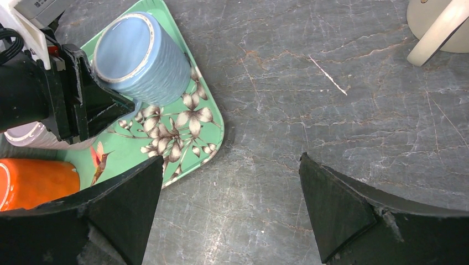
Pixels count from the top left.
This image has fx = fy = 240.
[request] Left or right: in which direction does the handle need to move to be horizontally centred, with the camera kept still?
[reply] left
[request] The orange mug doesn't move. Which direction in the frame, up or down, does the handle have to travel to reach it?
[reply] down
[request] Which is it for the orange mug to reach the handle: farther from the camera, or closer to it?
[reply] closer
